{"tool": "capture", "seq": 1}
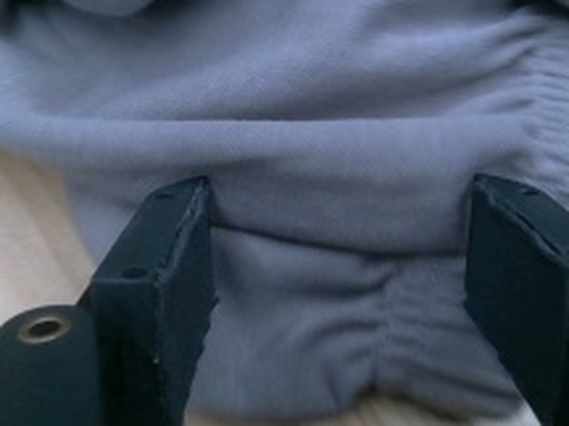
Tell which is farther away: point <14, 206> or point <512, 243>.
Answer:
point <14, 206>
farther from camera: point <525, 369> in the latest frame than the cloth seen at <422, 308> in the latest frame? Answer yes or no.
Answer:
No
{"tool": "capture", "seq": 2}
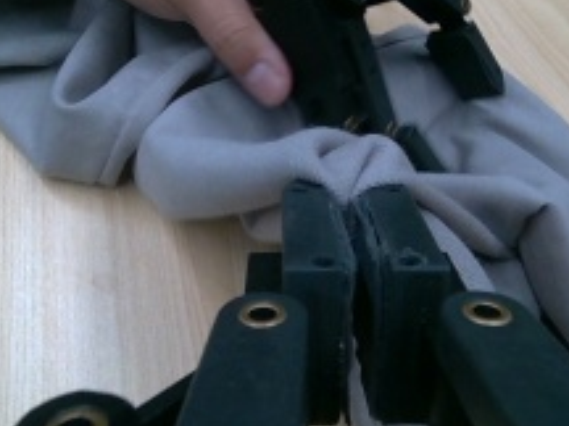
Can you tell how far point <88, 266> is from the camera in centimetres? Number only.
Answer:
23.4
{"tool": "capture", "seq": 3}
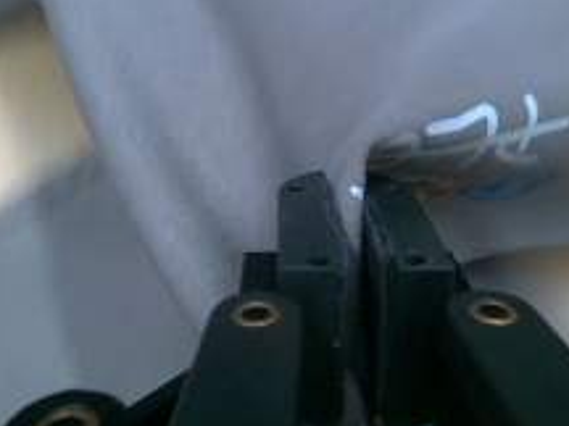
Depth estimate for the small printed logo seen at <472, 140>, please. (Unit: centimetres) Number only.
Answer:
10.8
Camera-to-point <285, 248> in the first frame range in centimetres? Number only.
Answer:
10.7
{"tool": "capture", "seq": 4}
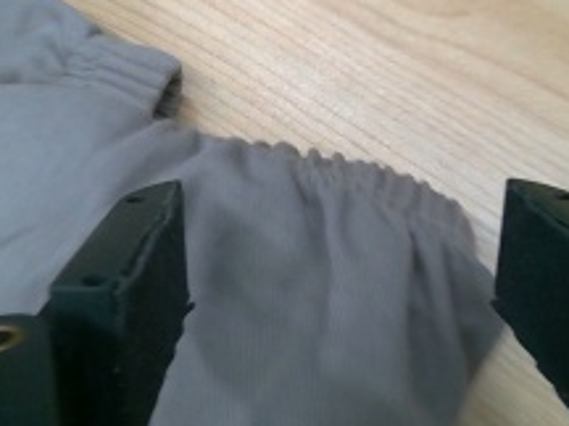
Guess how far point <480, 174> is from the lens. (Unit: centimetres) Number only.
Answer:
15.3
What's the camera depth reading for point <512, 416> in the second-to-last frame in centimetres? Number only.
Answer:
5.4
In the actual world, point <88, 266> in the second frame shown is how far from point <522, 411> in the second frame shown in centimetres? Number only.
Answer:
20.6
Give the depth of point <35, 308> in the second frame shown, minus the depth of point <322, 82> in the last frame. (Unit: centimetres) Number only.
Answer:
5.5
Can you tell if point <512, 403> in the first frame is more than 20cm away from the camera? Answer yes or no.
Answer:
No
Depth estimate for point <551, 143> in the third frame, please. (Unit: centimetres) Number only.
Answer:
11.4
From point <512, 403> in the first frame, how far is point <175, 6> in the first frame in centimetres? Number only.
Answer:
10.5
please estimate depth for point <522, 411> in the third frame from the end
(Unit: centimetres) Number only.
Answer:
5.5
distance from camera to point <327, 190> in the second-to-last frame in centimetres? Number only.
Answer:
9.8
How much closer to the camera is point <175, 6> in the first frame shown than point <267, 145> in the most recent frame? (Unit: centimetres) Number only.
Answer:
3.9
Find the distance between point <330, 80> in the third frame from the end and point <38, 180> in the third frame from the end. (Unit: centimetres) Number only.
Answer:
14.1
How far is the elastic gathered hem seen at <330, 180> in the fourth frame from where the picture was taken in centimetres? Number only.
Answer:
15.0
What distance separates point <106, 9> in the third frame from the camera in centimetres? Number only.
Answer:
12.3
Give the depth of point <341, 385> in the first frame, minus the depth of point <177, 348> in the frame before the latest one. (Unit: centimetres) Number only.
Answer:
-5.7
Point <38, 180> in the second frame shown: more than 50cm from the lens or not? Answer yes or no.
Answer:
No
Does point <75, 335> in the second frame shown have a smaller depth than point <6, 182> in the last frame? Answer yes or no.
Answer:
No
